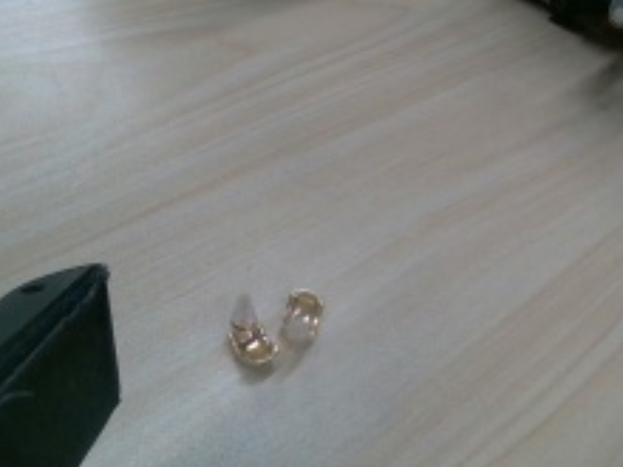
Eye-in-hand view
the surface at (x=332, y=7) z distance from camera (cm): 25.7
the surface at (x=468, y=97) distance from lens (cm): 23.9
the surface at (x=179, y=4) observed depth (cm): 23.7
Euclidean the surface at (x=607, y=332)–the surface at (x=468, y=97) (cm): 10.5
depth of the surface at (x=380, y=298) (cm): 17.4
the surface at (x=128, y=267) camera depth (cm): 16.5
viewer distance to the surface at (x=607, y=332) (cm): 18.1
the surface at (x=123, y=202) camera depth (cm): 17.7
